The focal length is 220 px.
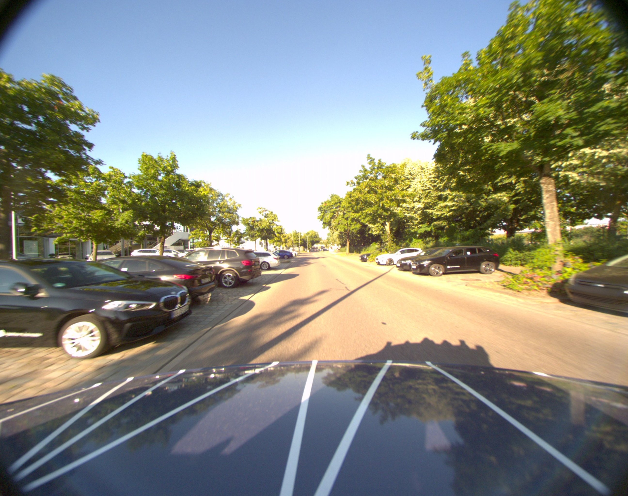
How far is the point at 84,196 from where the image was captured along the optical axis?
15.9m

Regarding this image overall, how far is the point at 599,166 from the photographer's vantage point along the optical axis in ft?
35.7

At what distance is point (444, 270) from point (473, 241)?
9386mm

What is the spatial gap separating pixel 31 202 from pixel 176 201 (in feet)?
29.2

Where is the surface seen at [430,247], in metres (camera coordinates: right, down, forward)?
(12.49, -0.34, 23.88)

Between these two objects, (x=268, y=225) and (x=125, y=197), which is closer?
(x=125, y=197)

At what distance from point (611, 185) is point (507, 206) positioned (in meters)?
4.68

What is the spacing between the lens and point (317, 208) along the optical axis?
159 ft

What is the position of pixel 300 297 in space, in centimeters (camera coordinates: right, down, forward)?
(-51, 163, 771)

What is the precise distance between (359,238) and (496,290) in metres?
42.6

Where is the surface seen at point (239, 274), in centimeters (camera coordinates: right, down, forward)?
(-300, 95, 879)

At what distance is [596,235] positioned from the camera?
438 inches

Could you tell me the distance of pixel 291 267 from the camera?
2014 centimetres

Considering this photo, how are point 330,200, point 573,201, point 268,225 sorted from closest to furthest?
point 573,201 < point 268,225 < point 330,200

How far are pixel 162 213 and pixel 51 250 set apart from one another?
22.2 m

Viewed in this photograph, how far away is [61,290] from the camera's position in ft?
14.7

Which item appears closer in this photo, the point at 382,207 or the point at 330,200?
the point at 382,207

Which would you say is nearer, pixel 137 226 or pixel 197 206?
pixel 137 226

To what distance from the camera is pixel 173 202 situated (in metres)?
17.8

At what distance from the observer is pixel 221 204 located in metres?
21.7

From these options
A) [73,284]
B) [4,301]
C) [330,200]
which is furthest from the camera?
[330,200]

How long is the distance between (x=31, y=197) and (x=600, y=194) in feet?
79.6

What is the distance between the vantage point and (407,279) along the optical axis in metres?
11.9
